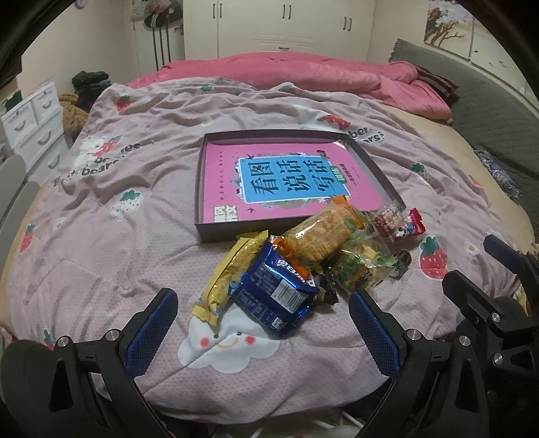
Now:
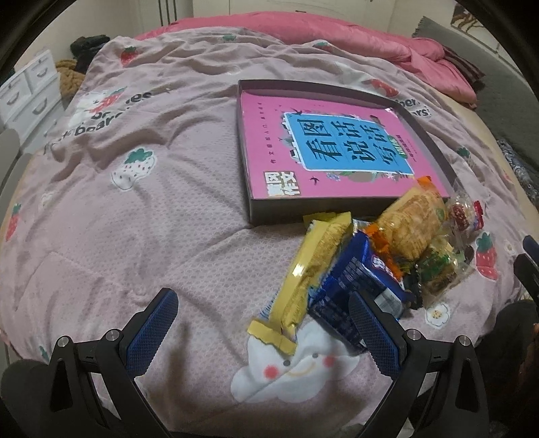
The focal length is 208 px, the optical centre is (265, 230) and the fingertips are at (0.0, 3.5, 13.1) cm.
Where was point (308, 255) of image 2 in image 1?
[229, 259]
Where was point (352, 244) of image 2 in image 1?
[262, 251]
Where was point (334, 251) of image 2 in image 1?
[251, 258]
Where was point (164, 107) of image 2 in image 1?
[149, 157]
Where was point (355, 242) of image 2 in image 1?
[264, 249]
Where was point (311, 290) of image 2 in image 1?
[233, 283]
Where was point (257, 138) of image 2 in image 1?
[213, 181]
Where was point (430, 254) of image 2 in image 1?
[342, 257]
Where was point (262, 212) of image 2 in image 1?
[207, 233]
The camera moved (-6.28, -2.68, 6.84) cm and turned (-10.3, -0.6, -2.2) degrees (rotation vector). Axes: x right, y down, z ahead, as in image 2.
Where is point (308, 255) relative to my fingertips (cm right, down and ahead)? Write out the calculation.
Match in image 1: (229, 259)
Lens distortion: small
Without the rotation = (229, 259) rotated by (10.3, 0.6, 2.2) degrees = (231, 220)
Shift in x = 231 − 308 = -77 px
Pixels from centre = 231 − 265 = -34 px
Depth = (focal length × move right − pixels from centre × move ahead) ÷ shift = (208 × (-6.28) − (-34) × 6.84) ÷ (-77) = (-1306.24 − (-232.56)) ÷ (-77) = -1073.68 ÷ (-77) = 13.9 cm
Right of the camera = (x − centre x) × depth ÷ focal length = (308 − 265) × 13.9 ÷ 208 = 2.9 cm
Down from the camera = (y − centre y) × depth ÷ focal length = (255 − 230) × 13.9 ÷ 208 = 1.7 cm
Offset = (right, down, depth) − fingertips = (2.9, 1.7, 13.9) − (0.0, 3.5, 13.1) = (2.9, -1.8, 0.8) cm
Between the fingers? maybe
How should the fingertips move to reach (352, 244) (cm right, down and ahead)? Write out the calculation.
Match in image 1: (262, 251)
Lens distortion: small
Without the rotation = (262, 251) rotated by (10.3, 0.6, 2.2) degrees = (264, 213)
Shift in x = 264 − 352 = -88 px
Pixels from centre = 264 − 265 = -1 px
Depth = (focal length × move right − pixels from centre × move ahead) ÷ shift = (208 × (-6.28) − (-1) × 6.84) ÷ (-88) = (-1306.24 − (-6.84)) ÷ (-88) = -1299.4 ÷ (-88) = 14.8 cm
Right of the camera ≈ 6.6 cm
Down from the camera ≈ 1.0 cm
Offset = (right, down, depth) − fingertips = (6.6, 1.0, 14.8) − (0.0, 3.5, 13.1) = (6.6, -2.5, 1.7) cm
Between the fingers? no
